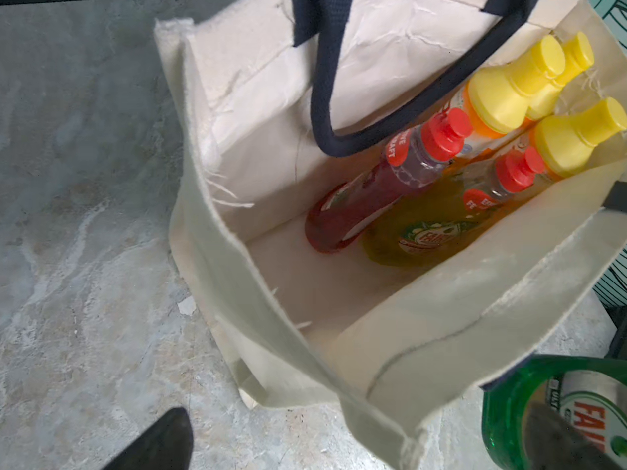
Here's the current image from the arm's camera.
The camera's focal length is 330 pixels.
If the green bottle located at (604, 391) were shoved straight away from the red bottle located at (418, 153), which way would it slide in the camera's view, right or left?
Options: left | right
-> right
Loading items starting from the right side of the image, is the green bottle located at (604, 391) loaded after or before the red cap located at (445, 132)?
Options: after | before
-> before
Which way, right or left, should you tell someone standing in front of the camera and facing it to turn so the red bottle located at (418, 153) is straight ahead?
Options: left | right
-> left
